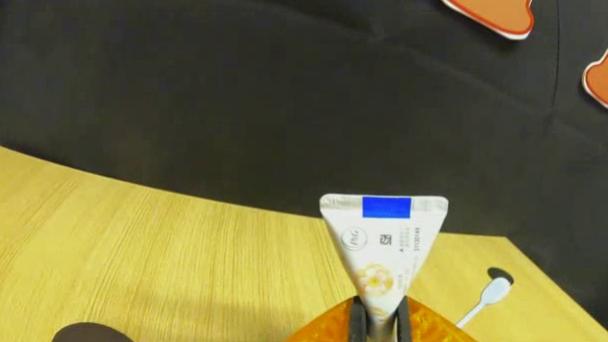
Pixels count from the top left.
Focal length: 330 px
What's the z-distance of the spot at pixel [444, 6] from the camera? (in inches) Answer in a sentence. The picture puts the spot at pixel [444, 6] at a depth of 14.3 inches.
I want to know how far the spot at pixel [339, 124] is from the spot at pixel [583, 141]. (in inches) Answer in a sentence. The estimated distance from the spot at pixel [583, 141] to the spot at pixel [339, 124] is 22.7 inches.
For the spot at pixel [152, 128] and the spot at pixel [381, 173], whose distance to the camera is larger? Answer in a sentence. Depth comparison of the spot at pixel [152, 128] and the spot at pixel [381, 173]: the farther is the spot at pixel [381, 173].
